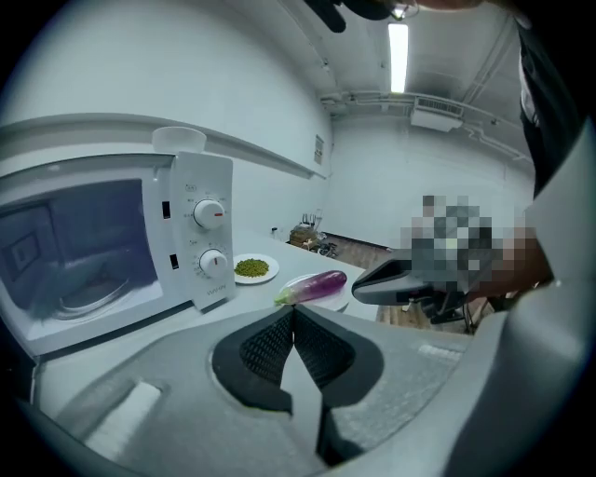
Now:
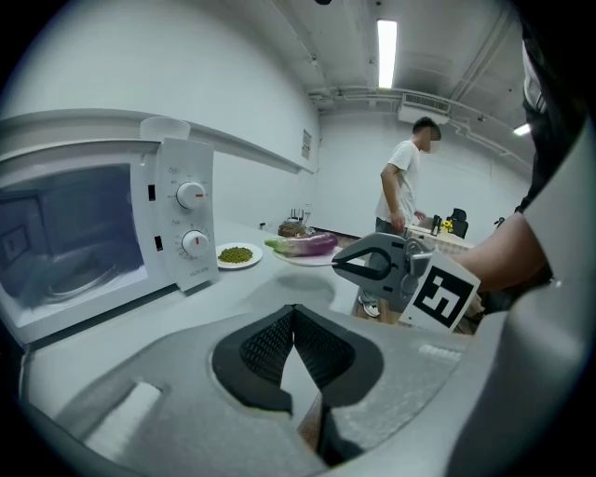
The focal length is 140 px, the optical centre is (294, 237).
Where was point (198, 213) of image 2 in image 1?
[217, 232]
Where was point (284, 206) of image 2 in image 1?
[296, 211]
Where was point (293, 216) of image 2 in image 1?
[305, 221]
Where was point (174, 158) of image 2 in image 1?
[190, 174]
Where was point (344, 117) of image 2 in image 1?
[355, 122]
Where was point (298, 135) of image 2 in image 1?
[310, 140]
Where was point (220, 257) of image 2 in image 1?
[236, 270]
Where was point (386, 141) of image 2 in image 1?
[398, 145]
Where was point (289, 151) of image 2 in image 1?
[301, 156]
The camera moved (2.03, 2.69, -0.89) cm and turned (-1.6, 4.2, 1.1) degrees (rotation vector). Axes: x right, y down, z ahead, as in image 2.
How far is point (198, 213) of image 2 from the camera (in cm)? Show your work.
Match in image 1: (217, 232)
Lens distortion: too large to triangulate
Depth ~ 19.9 cm
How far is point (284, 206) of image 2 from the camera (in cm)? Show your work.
Match in image 1: (296, 211)
Lens distortion: small
Corrected for the turn = (296, 211) rotated by (1.6, -4.2, -1.1) degrees = (285, 207)
Disparity in x = 285 - 284 = 1 px, too small to triangulate
Depth ~ 259.5 cm
